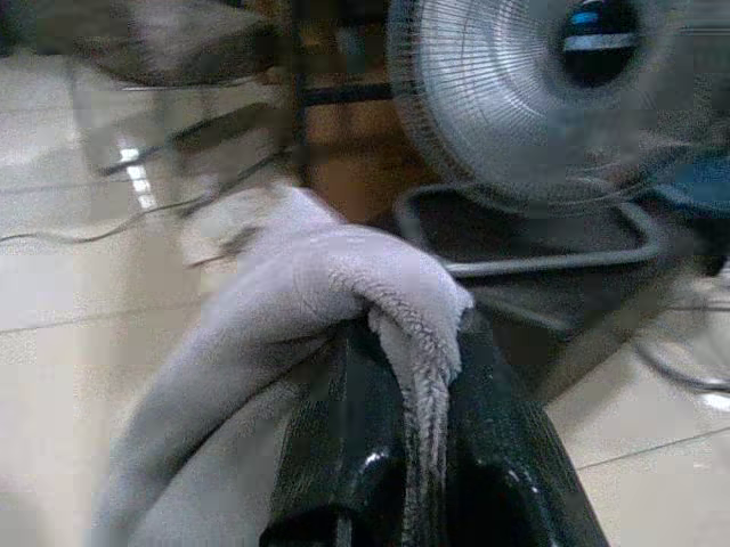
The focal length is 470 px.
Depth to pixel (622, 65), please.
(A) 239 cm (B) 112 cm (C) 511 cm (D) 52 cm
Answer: D
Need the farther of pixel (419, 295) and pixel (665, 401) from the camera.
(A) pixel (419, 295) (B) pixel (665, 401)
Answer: B
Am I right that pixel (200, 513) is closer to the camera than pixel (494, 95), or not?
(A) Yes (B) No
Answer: A
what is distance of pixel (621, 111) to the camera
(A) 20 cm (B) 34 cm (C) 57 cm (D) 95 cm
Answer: C
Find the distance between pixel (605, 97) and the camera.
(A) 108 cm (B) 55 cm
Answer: B
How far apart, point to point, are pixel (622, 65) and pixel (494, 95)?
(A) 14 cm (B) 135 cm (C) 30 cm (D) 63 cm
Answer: A
